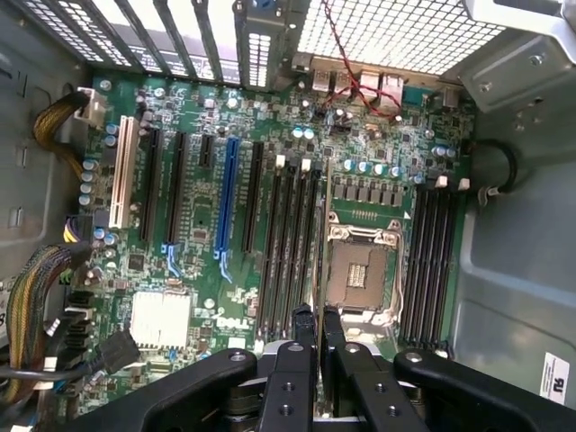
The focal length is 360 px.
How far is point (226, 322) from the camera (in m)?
0.293
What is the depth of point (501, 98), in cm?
23.6
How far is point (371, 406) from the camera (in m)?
0.078
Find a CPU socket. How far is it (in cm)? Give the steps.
Pixel: (360, 271)
Endpoints: (362, 333), (365, 227)
Span in pixels = sqrt((365 - 362)^2 + (333 - 227)^2) = 106 px
True span: about 8.9 cm
Depth = focal length * true span / span in pixels = 360 * 8.9 / 106 = 30.2 cm
